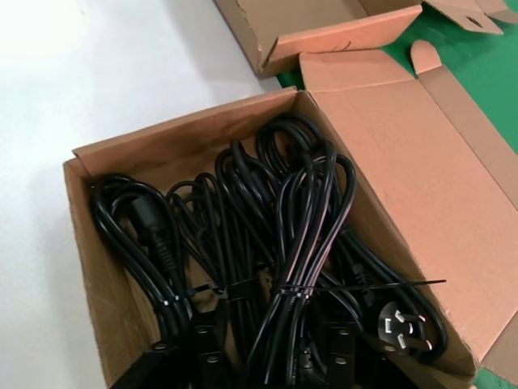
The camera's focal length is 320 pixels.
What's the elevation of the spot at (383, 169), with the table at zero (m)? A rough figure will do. 0.04 meters.
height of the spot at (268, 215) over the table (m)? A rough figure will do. 0.04 meters.
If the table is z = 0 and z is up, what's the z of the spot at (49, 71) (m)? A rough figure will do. 0.00 meters.
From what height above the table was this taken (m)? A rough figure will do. 0.25 meters.
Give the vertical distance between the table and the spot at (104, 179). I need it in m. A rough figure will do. 0.03 meters.
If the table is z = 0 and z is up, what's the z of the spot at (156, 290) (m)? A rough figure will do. 0.03 meters.
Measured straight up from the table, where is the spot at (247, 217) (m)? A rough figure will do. 0.03 meters.
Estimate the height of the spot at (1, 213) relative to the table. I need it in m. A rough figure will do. 0.00 meters.
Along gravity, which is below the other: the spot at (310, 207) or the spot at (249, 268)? The spot at (249, 268).
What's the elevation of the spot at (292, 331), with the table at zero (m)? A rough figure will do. 0.06 meters.
